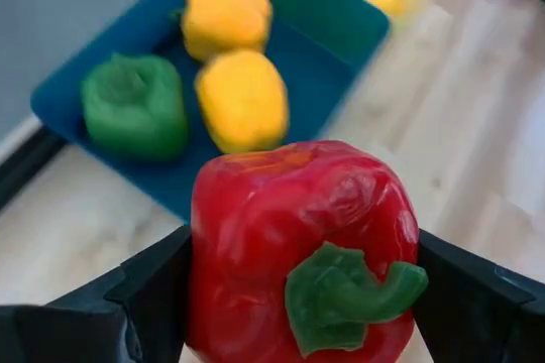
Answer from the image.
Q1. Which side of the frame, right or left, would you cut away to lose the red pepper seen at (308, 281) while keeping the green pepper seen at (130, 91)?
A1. right

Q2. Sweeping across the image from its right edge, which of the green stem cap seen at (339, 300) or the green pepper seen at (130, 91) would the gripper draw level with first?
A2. the green stem cap

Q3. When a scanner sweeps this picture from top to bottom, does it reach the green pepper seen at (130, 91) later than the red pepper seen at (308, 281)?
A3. no

